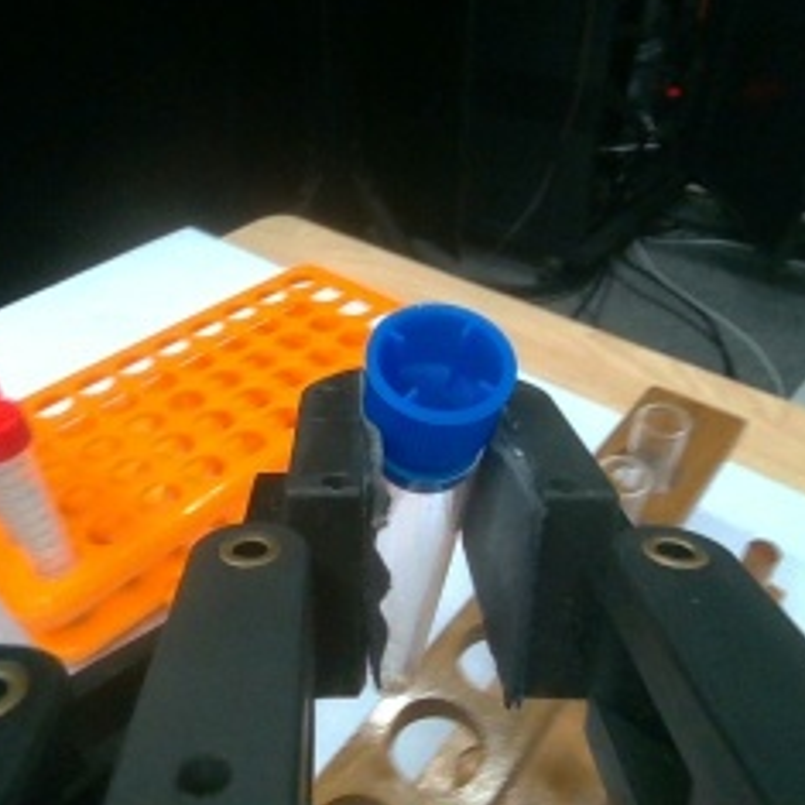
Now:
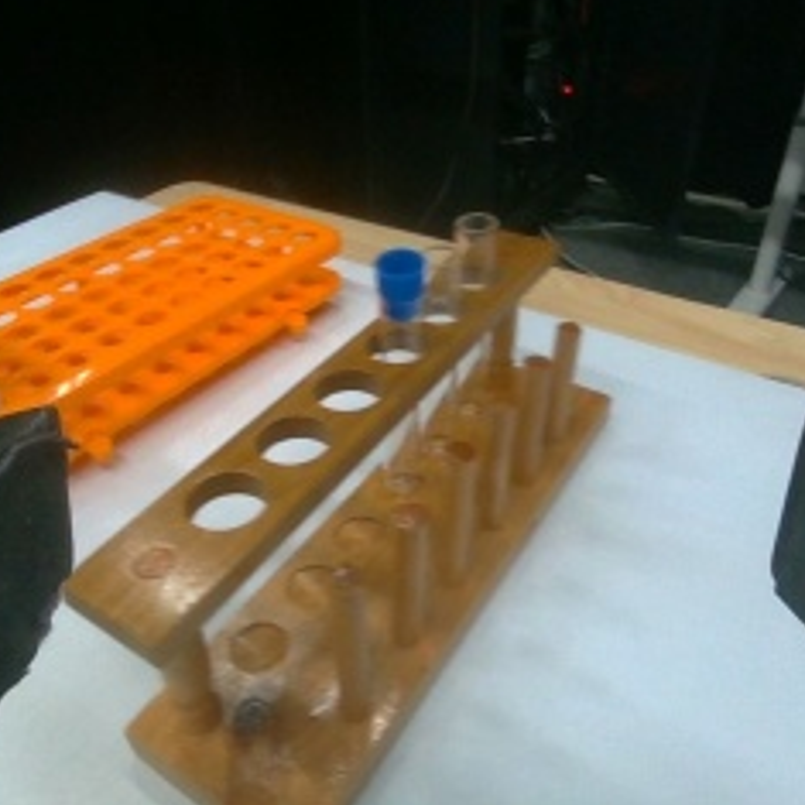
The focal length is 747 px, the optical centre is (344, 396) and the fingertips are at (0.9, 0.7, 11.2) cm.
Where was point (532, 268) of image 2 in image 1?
[720, 453]
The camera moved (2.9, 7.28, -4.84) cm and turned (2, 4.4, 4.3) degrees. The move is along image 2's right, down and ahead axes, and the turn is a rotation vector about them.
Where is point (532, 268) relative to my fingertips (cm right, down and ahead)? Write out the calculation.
Match in image 1: (720, 453)
Lens distortion: small
With the camera's turn undone = (720, 453) rotated by (-2, -4.4, -4.3) degrees = (656, 451)
Disparity in y = 451 - 268 = 183 px
Pixels from centre = 451 - 396 = 55 px
Depth = (focal length * move down - pixels from centre * move ahead) / disparity = (747 * 7.28 - 55 * (-4.84)) / 183 = (5438.16 - (-266.2)) / 183 = 5704.36 / 183 = 31.2 cm
Right of the camera = (x - centre x) * depth / focal length = (532 - 344) * 31.2 / 747 = 7.9 cm
Down from the camera = (y - centre y) * depth / focal length = (268 - 396) * 31.2 / 747 = -5.3 cm
From the fingertips = (right, down, depth) - fingertips = (7.9, -5.3, 31.2) - (0.9, 0.7, 11.2) = (7.0, -6.0, 20.0) cm
Between the fingers? no
